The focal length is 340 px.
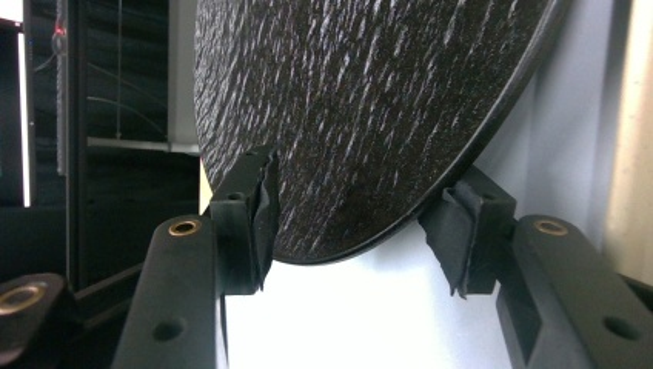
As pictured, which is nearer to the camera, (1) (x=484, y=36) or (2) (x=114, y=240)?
(1) (x=484, y=36)

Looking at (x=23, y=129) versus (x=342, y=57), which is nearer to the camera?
(x=342, y=57)

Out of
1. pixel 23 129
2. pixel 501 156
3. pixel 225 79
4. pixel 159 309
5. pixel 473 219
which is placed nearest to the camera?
pixel 159 309

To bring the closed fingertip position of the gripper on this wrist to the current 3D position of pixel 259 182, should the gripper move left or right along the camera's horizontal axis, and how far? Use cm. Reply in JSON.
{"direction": "left", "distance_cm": 2.3}

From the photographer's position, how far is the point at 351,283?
0.521ft

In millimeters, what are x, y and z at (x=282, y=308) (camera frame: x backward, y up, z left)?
(-210, -78, 28)

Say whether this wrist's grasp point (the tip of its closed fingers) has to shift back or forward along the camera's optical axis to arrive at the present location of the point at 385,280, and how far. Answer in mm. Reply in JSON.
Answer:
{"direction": "forward", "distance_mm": 34}

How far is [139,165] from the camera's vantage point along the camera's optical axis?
131.9 cm

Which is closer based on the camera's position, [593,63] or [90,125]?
[593,63]

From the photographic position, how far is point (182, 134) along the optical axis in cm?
144.3

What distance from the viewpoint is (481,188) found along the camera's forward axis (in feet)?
0.254

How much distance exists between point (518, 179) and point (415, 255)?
0.159 feet

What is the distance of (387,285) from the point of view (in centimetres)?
14.1

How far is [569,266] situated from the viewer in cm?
6.1

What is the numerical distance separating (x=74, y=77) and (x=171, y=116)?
591 millimetres

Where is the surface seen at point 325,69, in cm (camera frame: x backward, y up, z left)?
(-13.4, 4.6, 0.0)

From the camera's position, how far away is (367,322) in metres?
0.150

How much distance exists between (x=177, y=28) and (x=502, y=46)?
1658mm

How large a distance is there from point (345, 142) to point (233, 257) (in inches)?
2.37

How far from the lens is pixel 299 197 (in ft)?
0.464

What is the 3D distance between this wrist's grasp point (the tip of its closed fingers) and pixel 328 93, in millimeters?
40

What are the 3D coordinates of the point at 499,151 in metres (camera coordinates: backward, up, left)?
(-0.103, 0.010, -0.053)

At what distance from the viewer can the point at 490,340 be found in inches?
4.11

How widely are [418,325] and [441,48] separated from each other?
0.098 metres

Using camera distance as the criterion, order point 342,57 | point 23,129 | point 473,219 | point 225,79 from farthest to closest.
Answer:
point 23,129, point 225,79, point 342,57, point 473,219

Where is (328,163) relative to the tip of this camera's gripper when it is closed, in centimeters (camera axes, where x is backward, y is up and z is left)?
(-2.1, 0.3, 0.4)

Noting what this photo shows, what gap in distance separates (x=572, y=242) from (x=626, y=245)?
0.068ft
